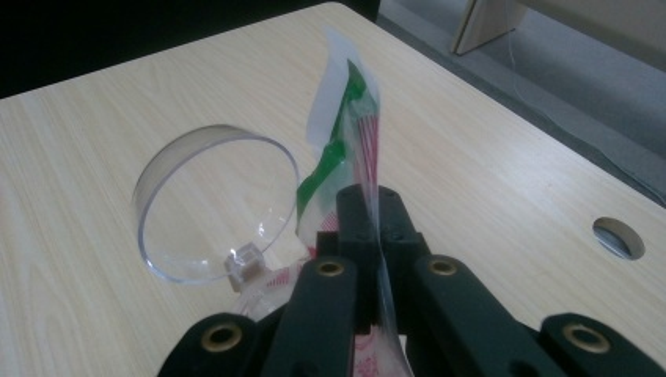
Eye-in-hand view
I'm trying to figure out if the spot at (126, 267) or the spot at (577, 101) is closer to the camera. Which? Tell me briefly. Closer: the spot at (126, 267)
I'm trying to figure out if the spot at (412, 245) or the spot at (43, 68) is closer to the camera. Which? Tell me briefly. Closer: the spot at (412, 245)
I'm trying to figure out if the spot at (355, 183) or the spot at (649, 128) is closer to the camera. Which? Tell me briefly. Closer: the spot at (355, 183)
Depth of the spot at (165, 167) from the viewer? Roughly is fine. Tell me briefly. Roughly 13 cm.
